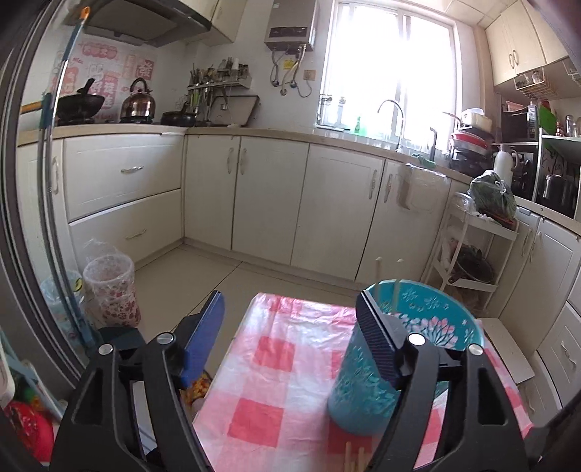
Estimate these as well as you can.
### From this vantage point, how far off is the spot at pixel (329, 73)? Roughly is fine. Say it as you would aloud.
one hundred thirty-five centimetres

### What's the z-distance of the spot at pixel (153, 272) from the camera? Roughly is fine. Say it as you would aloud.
one hundred seven centimetres

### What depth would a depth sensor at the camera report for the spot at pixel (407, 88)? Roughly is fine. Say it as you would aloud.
one hundred twenty-five centimetres

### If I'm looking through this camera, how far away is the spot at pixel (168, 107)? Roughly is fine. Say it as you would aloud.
one hundred forty-five centimetres

